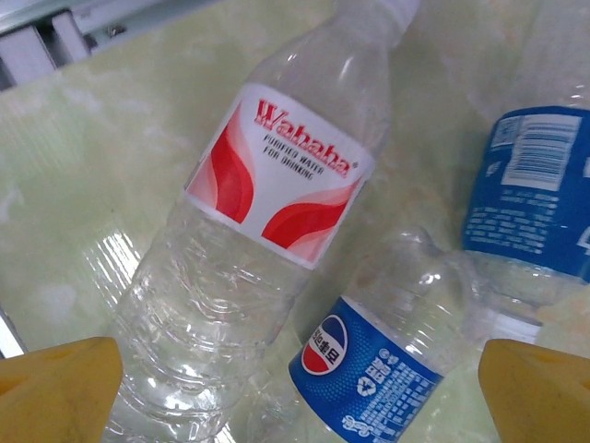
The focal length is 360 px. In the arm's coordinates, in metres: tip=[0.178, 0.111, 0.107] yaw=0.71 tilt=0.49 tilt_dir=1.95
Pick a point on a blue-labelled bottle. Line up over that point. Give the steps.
Blue-labelled bottle: at (373, 369)
Where the gripper would land: (281, 296)
Error right in the image ≈ 0.037 m
Error up in the image ≈ -0.031 m
Image right, in the arm's axes = (cos(yaw), sin(yaw)) = (cos(0.71), sin(0.71)) = (0.758, 0.652)
Image up, in the arm's axes = (-sin(yaw), cos(yaw)) = (-0.652, 0.758)
Move = error right * image right + error up * image up = 0.037 * (0.758, 0.652) + (-0.031) * (-0.652, 0.758) = (0.048, 0.001) m
New position = tip + move = (0.178, 0.111) + (0.048, 0.001) = (0.226, 0.112) m
Length of the move = sqrt(0.048^2 + 0.001^2) = 0.048 m
Lined up already (within 0.02 m)? 0.048 >= 0.02, so no
